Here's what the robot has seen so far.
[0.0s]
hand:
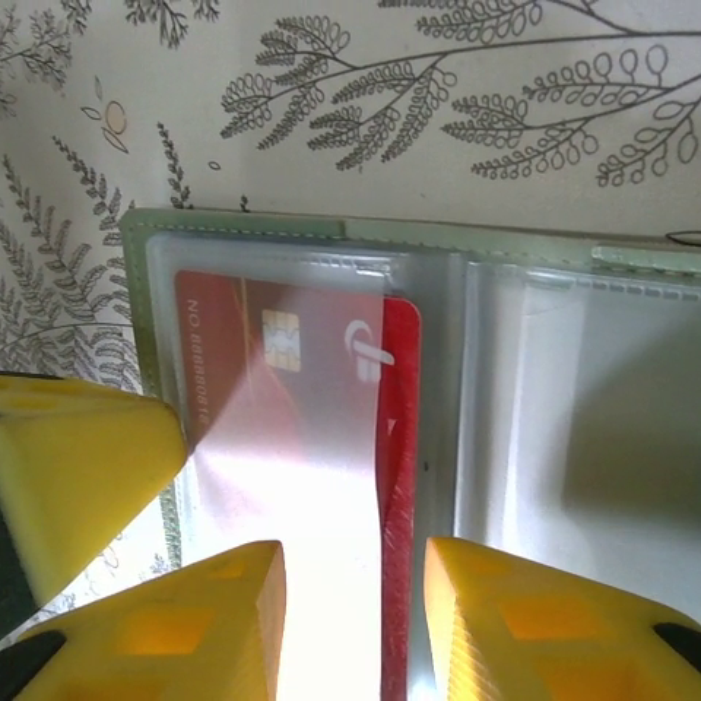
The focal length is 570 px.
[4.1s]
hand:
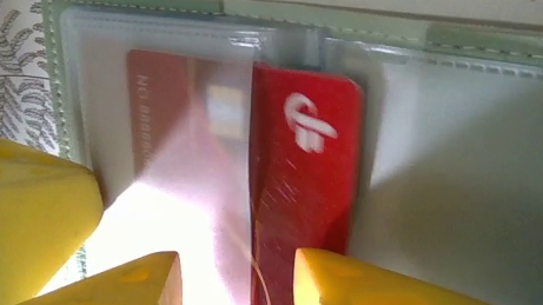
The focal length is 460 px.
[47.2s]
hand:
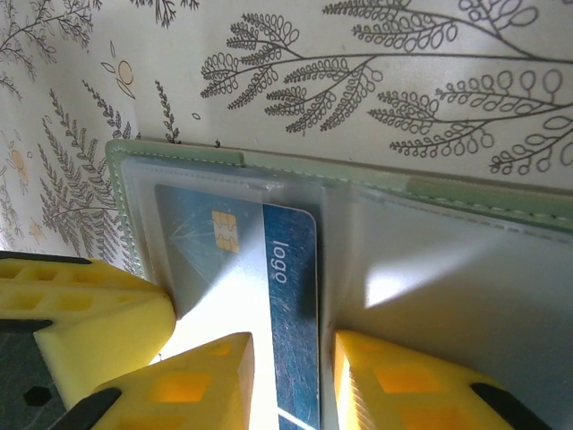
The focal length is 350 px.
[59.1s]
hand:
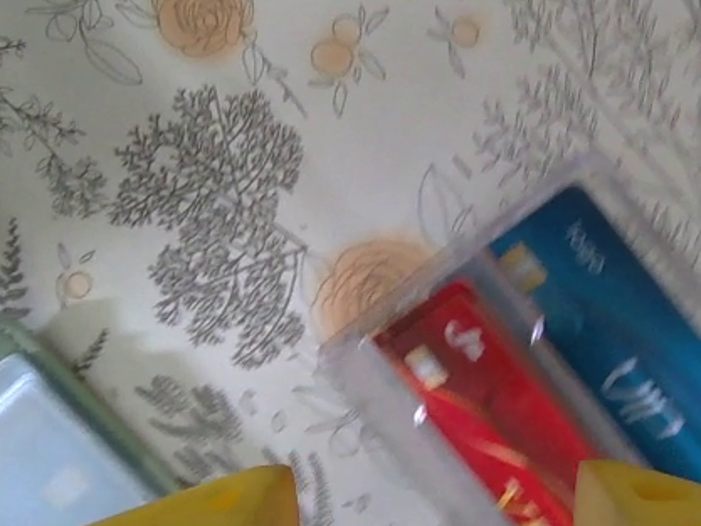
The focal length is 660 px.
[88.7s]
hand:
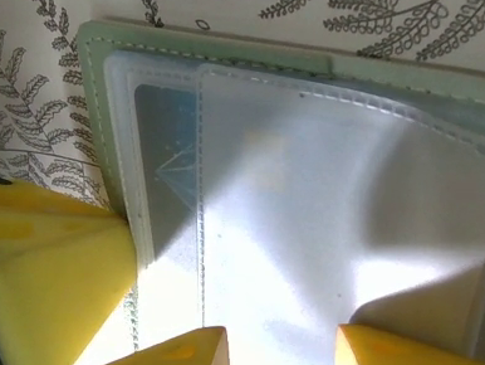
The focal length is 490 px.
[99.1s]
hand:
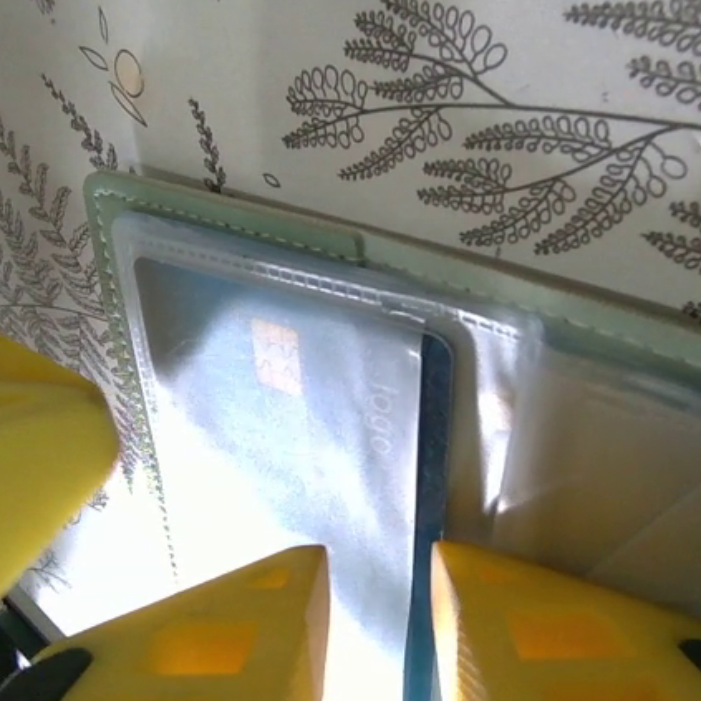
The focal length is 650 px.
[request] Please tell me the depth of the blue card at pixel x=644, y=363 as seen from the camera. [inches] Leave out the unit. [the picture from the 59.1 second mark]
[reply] 5.9
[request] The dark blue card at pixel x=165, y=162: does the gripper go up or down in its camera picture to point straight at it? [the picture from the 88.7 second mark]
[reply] up
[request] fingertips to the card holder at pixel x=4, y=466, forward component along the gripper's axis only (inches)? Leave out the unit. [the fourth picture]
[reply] 2.7
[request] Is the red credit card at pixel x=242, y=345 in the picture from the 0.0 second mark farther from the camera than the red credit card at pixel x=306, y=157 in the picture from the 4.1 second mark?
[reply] yep
